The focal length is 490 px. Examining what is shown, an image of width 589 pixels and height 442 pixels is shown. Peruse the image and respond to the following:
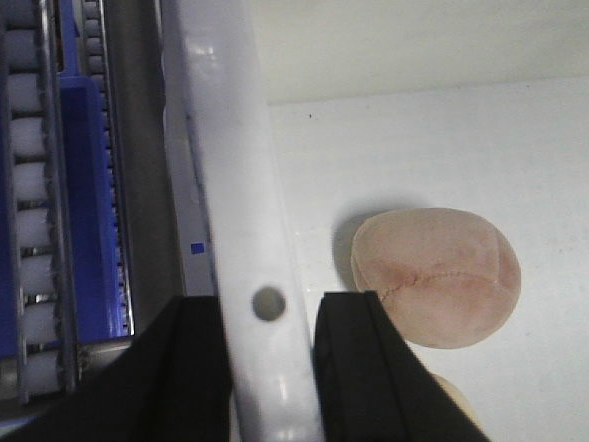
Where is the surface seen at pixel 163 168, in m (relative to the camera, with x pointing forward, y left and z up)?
(0.326, 0.087, 0.035)

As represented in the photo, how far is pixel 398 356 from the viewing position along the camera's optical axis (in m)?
0.089

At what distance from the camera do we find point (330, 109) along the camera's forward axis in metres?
0.340

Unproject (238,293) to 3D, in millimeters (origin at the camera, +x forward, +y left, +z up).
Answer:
(80, 9, -12)

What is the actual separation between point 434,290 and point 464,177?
0.427 feet

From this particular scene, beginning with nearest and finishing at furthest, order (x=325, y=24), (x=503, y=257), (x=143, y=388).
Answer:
(x=143, y=388), (x=325, y=24), (x=503, y=257)

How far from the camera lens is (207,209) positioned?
83mm

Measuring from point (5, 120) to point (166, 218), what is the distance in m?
0.132

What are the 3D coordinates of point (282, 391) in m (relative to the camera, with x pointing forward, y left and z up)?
(0.082, 0.002, -0.028)

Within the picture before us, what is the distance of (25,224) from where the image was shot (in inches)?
13.05

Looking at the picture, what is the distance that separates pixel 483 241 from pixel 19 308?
0.932 ft

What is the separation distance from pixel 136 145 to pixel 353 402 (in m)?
0.283

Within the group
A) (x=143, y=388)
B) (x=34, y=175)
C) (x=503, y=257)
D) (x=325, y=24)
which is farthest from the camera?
(x=34, y=175)

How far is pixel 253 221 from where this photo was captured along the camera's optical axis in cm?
8.3

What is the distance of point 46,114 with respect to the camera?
1.145 feet

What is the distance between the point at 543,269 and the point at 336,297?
310mm

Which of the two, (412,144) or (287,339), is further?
(412,144)

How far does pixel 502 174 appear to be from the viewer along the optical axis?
366 millimetres

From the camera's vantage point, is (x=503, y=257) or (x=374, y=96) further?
(x=374, y=96)

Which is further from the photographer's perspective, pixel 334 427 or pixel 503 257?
pixel 503 257

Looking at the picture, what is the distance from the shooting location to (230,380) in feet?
0.278

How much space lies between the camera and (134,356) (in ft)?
0.280
